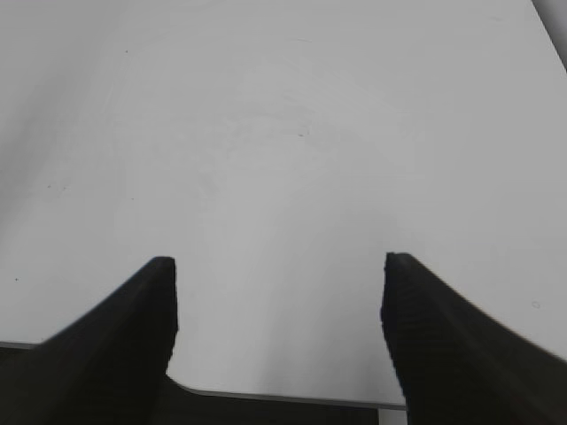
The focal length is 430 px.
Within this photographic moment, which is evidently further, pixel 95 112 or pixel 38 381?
pixel 95 112

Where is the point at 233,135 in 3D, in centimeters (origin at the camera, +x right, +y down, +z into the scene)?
(-5.8, -6.7, 48.1)

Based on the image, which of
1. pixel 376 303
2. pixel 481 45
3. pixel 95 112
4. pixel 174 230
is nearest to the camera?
pixel 376 303

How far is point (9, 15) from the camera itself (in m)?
0.63

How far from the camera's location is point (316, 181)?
0.44 metres

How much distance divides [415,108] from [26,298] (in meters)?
0.43

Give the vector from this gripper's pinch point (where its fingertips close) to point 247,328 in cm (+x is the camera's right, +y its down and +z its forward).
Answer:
(-3.0, 8.1, 23.3)

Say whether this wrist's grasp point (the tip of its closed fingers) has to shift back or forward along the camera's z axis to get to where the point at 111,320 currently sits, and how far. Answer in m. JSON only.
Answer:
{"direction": "back", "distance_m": 0.036}

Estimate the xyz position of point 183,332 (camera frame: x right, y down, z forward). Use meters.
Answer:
(-0.082, 0.110, 0.352)

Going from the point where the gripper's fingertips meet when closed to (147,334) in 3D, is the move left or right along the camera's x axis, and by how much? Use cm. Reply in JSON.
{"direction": "left", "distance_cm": 3.0}

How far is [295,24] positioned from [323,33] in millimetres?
43

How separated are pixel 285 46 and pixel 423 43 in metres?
0.18

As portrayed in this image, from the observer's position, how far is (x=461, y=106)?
1.647ft

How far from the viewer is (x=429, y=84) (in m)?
0.53

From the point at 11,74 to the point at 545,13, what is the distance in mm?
720

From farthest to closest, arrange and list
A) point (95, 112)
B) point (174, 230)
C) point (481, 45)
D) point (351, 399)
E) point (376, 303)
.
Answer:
1. point (481, 45)
2. point (95, 112)
3. point (174, 230)
4. point (376, 303)
5. point (351, 399)

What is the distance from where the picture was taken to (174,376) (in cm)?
33.3

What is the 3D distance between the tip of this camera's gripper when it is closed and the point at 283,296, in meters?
0.26

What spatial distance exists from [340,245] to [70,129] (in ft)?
1.07

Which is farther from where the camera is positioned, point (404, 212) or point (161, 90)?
point (161, 90)

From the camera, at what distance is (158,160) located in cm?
46.1

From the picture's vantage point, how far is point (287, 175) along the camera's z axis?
1.465ft

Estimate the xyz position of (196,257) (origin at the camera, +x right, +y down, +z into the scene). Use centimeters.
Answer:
(-8.1, 5.5, 39.2)

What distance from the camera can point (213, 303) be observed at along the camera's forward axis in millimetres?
367

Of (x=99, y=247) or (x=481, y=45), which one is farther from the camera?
(x=481, y=45)

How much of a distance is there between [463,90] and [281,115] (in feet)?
0.72

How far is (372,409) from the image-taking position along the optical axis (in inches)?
13.14
